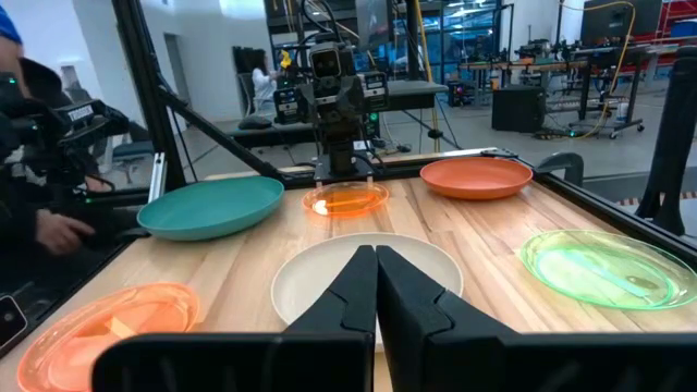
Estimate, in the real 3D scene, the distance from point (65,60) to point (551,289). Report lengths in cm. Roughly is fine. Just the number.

466

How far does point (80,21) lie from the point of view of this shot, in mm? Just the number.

3566

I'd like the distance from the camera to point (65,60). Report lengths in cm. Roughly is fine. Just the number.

355

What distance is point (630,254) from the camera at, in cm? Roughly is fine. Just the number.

41

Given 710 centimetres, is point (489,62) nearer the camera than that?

Yes

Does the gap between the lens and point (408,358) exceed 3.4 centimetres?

Yes

